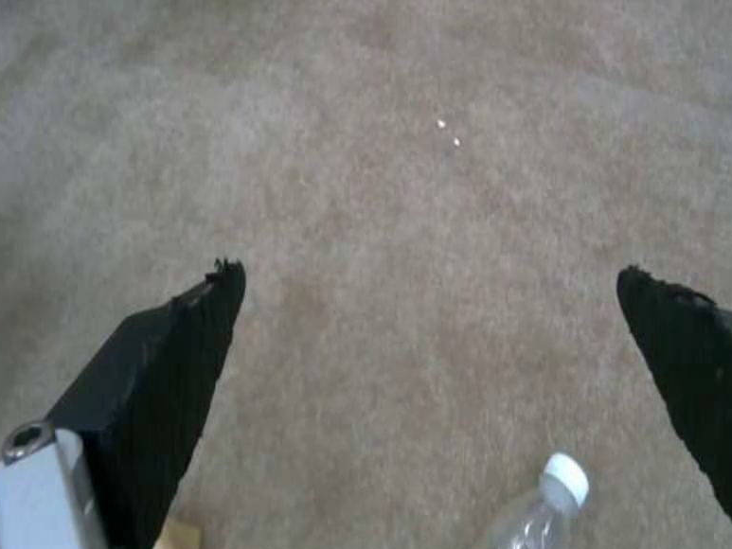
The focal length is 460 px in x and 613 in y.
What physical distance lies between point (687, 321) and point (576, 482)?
0.870 ft

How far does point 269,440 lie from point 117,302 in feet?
0.64

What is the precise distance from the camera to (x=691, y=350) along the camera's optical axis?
9.4 centimetres

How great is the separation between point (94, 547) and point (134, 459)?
12mm

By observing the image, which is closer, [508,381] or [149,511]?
[149,511]

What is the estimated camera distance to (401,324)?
43.6 centimetres

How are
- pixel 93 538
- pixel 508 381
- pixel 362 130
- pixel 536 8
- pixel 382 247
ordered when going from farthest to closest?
pixel 536 8
pixel 362 130
pixel 382 247
pixel 508 381
pixel 93 538

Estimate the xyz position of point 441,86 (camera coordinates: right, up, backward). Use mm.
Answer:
(96, 176, -576)

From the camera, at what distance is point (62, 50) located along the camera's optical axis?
0.65m

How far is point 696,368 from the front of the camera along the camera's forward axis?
9.3 cm

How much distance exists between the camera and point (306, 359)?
42.7 cm

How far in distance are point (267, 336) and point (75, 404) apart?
14.36 inches

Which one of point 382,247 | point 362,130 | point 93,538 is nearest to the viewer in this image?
point 93,538

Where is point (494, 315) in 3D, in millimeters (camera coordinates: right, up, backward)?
(123, -30, -433)

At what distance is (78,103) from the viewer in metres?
0.60

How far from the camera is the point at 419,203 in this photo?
1.630ft

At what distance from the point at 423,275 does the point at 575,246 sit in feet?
0.52

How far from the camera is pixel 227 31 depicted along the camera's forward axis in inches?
25.65

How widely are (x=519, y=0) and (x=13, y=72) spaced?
68.5 cm

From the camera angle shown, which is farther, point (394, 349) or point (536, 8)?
point (536, 8)

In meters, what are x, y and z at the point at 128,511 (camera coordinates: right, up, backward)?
(-0.039, -0.029, -0.078)

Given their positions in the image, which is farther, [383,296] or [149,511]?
[383,296]

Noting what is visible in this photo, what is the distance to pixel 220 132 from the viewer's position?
564mm
